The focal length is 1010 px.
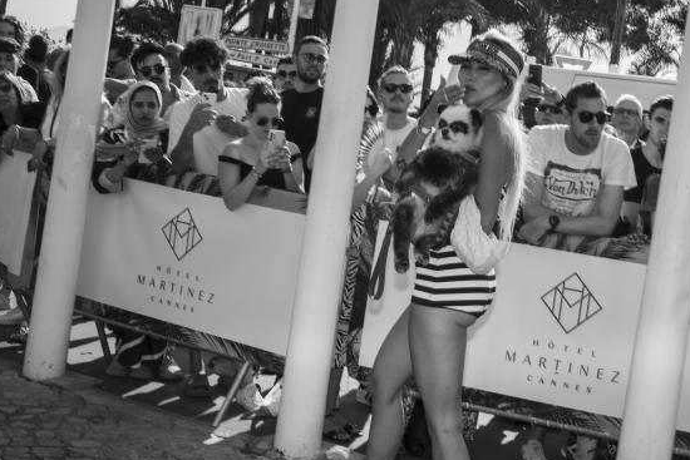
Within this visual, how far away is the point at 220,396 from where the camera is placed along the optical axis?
20.0ft

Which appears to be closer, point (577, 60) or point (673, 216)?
point (673, 216)

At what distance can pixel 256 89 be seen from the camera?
229 inches

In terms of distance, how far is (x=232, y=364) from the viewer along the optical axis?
594 cm

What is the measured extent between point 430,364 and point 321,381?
4.33 feet

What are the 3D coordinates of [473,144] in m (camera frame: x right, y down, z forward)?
(0.46, -0.31, 3.63)

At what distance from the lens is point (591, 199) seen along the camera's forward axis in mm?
5486

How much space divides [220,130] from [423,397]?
3.00 m

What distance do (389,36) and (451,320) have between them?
32852mm

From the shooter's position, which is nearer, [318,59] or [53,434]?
[53,434]

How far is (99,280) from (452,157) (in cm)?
313

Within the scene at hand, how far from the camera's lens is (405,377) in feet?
12.8

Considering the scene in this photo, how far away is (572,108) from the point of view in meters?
5.50

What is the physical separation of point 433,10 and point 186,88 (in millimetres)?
28036

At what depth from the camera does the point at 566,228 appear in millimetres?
4993

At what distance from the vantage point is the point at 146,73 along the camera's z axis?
7.75 metres

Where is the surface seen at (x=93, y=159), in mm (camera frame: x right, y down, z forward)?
(-1355, -385, 5637)

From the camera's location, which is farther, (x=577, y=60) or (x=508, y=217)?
(x=577, y=60)

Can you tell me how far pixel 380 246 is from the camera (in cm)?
525

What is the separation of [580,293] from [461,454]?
1508 millimetres

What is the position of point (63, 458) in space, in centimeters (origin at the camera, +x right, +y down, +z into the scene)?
(-120, 98, 457)

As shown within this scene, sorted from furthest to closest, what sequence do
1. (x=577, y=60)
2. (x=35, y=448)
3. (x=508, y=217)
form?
1. (x=577, y=60)
2. (x=35, y=448)
3. (x=508, y=217)

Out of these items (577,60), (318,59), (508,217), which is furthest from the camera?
(577,60)
